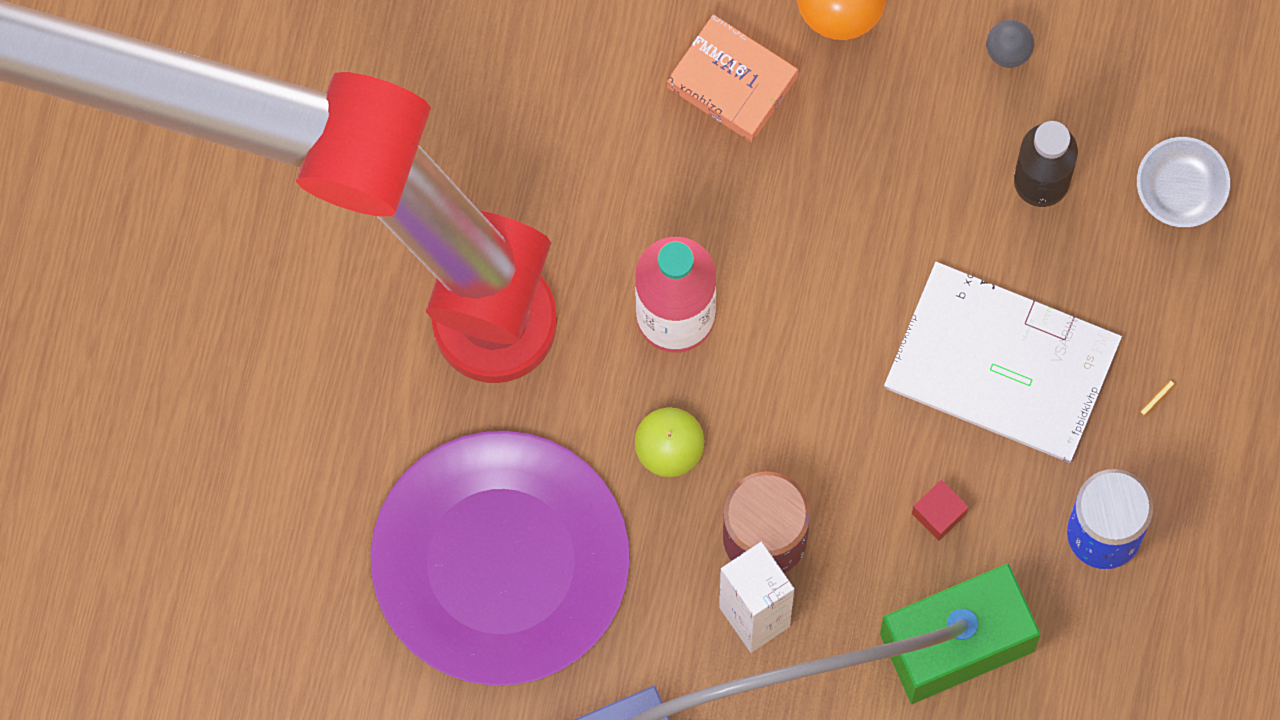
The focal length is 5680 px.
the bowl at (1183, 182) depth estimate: 5.03m.
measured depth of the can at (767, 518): 4.86m.
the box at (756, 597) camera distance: 4.77m.
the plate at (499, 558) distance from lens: 4.96m.
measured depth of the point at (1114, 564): 4.94m.
